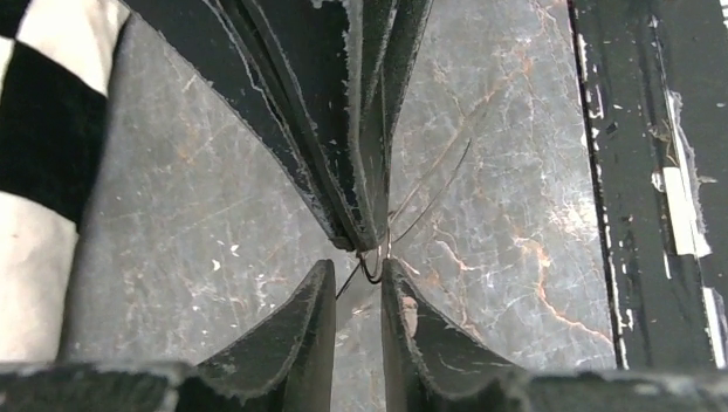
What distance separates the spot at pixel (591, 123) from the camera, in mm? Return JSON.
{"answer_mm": 426}
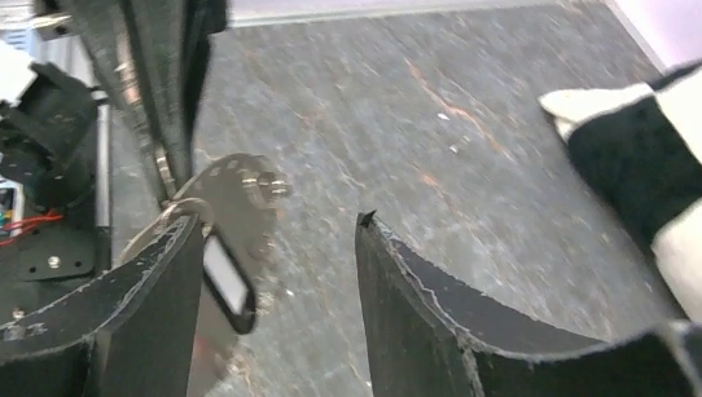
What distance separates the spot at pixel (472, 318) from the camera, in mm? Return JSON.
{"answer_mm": 82}
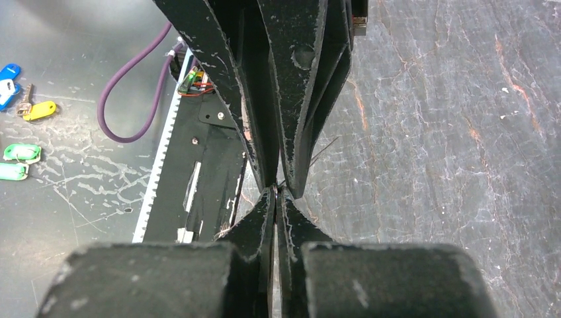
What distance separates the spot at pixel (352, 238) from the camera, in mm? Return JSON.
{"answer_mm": 396}
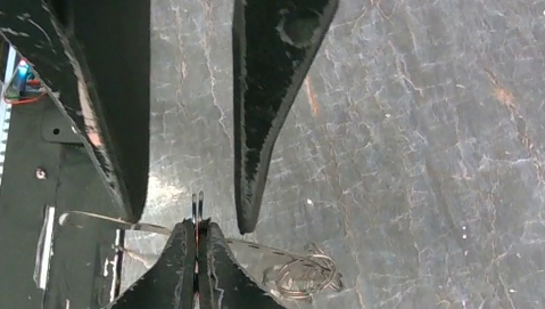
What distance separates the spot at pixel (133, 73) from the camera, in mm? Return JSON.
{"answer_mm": 145}
